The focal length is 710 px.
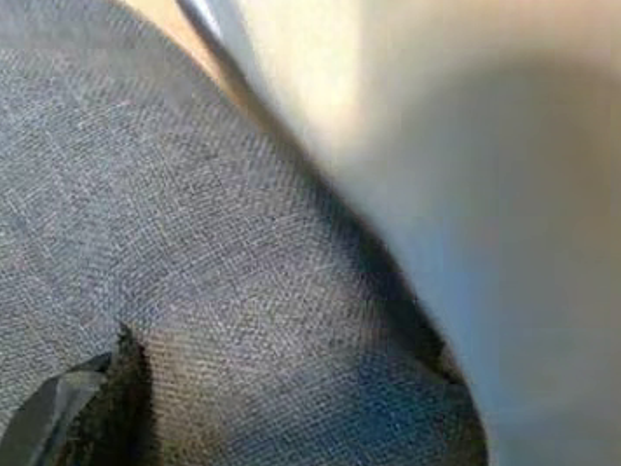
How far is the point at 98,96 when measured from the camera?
0.120 metres

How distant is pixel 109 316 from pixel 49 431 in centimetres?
2.8

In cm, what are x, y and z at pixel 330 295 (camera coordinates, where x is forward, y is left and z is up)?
(10.4, -0.3, -0.9)

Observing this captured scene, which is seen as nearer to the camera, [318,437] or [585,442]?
[585,442]

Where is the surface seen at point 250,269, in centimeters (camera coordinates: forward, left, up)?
(10.6, 0.9, -0.6)

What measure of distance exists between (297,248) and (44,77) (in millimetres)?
55

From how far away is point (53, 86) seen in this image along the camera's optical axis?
0.397 ft

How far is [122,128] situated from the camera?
4.57 inches

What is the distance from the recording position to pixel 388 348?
0.100 meters

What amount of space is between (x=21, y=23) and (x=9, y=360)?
6.6 cm

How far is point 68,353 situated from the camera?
0.102m

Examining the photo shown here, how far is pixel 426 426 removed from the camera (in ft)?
0.309

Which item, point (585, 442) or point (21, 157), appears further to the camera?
point (21, 157)

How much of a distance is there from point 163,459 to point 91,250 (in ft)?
0.113

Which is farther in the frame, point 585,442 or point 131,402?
point 131,402

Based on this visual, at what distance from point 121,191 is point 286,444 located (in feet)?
0.155

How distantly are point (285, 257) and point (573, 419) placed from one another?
1.95 inches

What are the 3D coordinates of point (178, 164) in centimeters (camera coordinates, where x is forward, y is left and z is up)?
(11.3, 2.1, 1.1)

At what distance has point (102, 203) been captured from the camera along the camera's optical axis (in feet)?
0.361

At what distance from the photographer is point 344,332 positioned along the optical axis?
0.101 metres

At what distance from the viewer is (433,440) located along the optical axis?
0.093 m
